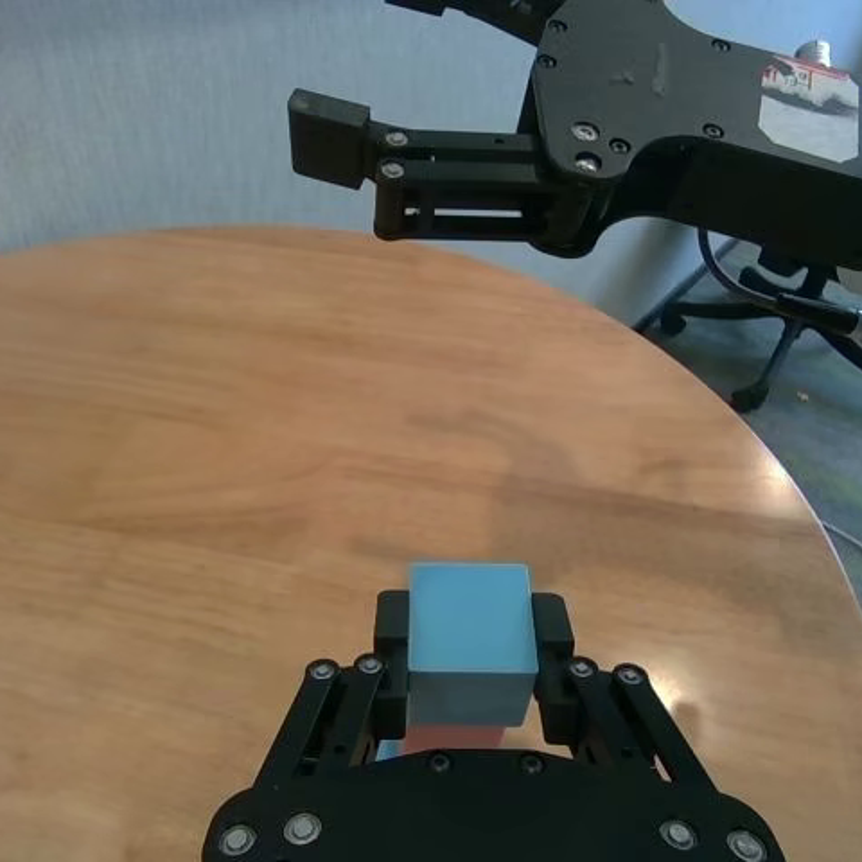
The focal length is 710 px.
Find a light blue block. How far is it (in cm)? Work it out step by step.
Location: (473, 663)
Endpoints: (472, 562), (472, 724)
Size in the image = 724 - 562 = 162 px
True size ≈ 3.9 cm
Depth = focal length * true size / size in the image = 710 * 3.9 / 162 = 17.1 cm
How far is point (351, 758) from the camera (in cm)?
12.5
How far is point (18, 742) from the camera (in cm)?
23.7
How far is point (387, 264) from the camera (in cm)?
49.6
